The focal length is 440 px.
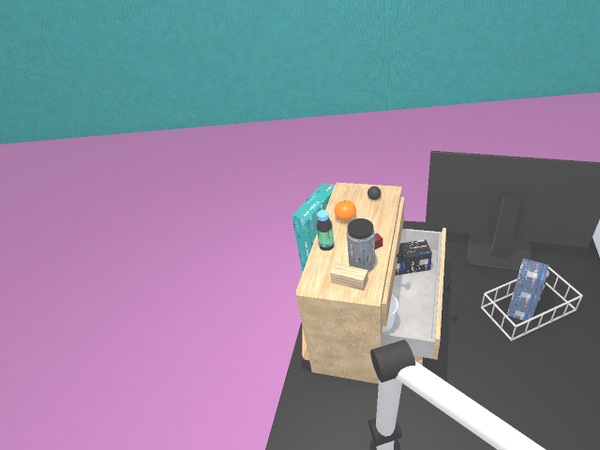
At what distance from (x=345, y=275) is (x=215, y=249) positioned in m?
1.850

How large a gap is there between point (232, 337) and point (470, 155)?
4.942 ft

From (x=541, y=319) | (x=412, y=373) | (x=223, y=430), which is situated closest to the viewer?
(x=412, y=373)

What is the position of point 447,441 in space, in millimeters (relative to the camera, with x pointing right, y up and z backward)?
(392, -573, -1160)

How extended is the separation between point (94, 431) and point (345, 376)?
1.354 metres

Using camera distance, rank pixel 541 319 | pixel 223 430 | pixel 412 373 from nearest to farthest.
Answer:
pixel 412 373
pixel 541 319
pixel 223 430

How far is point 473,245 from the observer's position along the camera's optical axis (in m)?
1.662

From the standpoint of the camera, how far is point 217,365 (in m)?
2.197

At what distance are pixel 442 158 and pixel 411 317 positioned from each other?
53.1 centimetres

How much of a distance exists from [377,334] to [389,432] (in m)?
0.232

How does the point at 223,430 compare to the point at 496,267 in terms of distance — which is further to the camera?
the point at 223,430

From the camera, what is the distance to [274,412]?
6.482 feet

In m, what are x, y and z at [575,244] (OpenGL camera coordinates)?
(0.948, -0.067, -1.491)

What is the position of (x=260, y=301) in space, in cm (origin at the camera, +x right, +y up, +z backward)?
(-22.0, -42.4, -246.7)

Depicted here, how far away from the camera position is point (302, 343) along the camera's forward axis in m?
1.449

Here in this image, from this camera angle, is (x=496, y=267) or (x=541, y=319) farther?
(x=496, y=267)

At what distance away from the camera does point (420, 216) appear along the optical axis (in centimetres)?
282.2

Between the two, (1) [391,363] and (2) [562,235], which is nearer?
(1) [391,363]

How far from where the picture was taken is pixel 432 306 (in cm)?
132.3

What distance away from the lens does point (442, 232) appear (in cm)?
144.1

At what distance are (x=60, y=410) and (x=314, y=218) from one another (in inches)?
64.10

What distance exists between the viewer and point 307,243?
4.854ft

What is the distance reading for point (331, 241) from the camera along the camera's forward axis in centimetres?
121.6
